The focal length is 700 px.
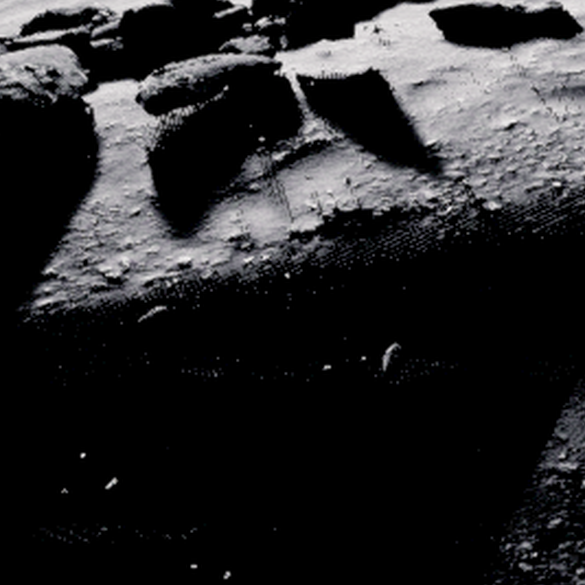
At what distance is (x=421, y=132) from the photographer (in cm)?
496

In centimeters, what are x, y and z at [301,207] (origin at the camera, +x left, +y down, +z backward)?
(-6, -56, -450)

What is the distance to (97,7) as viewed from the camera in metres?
10.2

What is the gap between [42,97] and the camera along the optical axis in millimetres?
5612

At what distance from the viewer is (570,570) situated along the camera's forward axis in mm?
2951

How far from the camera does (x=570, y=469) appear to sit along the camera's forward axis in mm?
3201

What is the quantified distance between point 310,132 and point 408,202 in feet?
4.32

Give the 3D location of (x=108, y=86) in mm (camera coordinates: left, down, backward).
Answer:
(1909, -2158, -7236)

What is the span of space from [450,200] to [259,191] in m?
1.29

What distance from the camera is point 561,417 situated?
3.36 m

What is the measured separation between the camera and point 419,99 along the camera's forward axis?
542 cm

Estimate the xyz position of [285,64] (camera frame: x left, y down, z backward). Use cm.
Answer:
(6, -220, -663)

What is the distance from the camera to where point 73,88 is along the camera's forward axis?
19.5 ft

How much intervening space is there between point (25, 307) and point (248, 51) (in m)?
3.15

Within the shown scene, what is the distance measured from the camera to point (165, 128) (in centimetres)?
583
